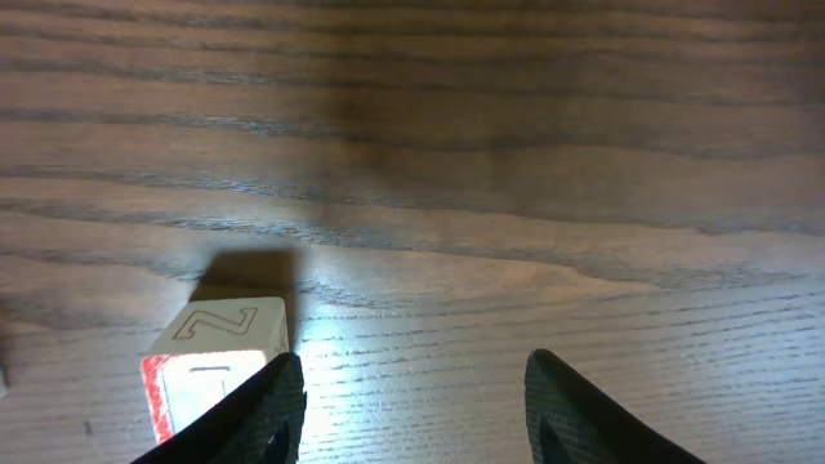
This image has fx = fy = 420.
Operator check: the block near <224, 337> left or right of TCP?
left
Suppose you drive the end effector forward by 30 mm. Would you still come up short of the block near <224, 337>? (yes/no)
No
